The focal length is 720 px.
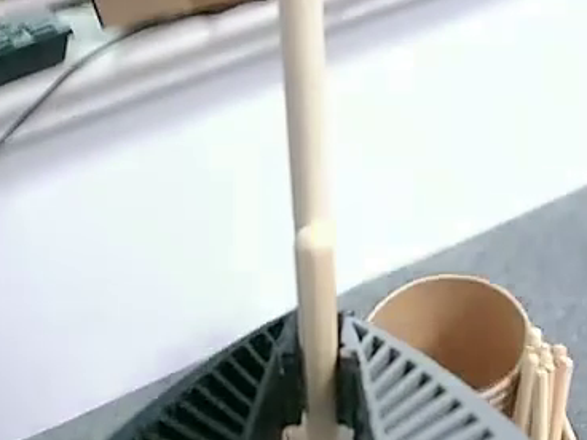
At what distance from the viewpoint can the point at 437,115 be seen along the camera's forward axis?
581mm

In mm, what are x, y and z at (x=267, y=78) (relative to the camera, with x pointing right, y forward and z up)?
(-19, 516, 101)

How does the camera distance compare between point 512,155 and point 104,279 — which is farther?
point 512,155

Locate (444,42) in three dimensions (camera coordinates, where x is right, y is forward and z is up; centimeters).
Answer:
(11.6, 55.1, 13.8)

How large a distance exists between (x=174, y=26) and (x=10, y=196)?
0.521 feet

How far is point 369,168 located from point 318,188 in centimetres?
46.9

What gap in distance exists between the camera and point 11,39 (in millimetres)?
445

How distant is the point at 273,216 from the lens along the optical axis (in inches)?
22.45

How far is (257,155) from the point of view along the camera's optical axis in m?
0.542

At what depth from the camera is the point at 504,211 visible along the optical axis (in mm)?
652

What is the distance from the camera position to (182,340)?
0.594m

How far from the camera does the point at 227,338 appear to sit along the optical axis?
0.609 meters

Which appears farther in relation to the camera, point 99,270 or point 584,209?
point 584,209

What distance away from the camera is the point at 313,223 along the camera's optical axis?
4.67 inches

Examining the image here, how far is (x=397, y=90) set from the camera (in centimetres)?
55.7

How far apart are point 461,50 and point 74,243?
1.072 ft

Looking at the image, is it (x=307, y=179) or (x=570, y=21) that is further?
(x=570, y=21)

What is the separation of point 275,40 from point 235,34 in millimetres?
32

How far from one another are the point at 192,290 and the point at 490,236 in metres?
0.268

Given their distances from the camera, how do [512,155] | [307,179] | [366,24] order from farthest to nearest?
[512,155], [366,24], [307,179]

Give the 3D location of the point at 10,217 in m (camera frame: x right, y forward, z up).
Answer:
(-0.190, 0.500, 0.002)

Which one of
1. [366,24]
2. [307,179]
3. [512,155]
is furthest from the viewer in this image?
[512,155]

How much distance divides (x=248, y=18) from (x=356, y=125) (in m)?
0.134
